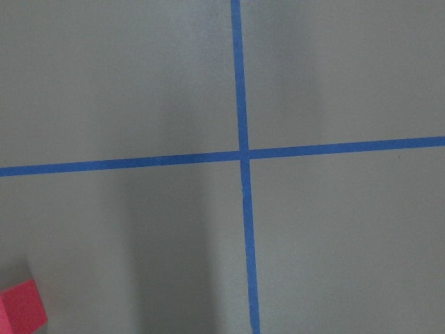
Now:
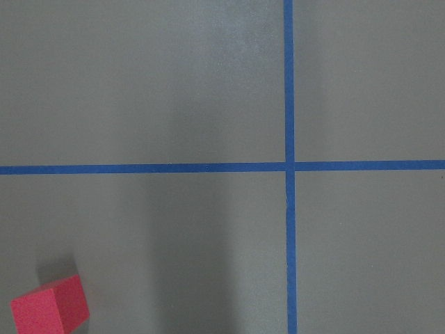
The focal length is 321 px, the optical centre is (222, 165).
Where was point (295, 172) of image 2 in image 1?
[250, 161]
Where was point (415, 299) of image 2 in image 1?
[378, 283]
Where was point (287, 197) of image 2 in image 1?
[243, 187]
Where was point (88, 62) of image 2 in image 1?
[30, 58]
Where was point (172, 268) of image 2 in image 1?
[129, 266]
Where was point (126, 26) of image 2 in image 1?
[68, 17]
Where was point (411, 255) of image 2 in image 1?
[372, 238]
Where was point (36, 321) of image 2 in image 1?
out of view
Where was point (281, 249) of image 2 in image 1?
[240, 240]
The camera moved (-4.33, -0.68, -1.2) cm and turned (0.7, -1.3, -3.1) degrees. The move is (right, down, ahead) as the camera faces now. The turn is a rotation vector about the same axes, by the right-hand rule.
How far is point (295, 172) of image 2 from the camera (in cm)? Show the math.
Match in image 1: (250, 161)
Lens distortion: small
Without the rotation = (250, 161) rotated by (-0.7, 1.3, 3.1) degrees = (257, 167)
Shift in x = 257 - 295 = -38 px
Pixels from centre = 257 - 222 = 35 px
Depth = (focal length · move right - pixels from centre · move ahead) / shift = (321 · (-4.33) - 35 · (-1.2)) / (-38) = (-1389.93 - (-42)) / (-38) = -1347.93 / (-38) = 35.5 cm
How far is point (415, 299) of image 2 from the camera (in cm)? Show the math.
Match in image 1: (378, 283)
Lens distortion: small
Without the rotation = (378, 283) rotated by (-0.7, 1.3, 3.1) degrees = (381, 297)
Shift in x = 381 - 415 = -34 px
Pixels from centre = 381 - 222 = 159 px
Depth = (focal length · move right - pixels from centre · move ahead) / shift = (321 · (-4.33) - 159 · (-1.2)) / (-34) = (-1389.93 - (-190.8)) / (-34) = -1199.13 / (-34) = 35.3 cm
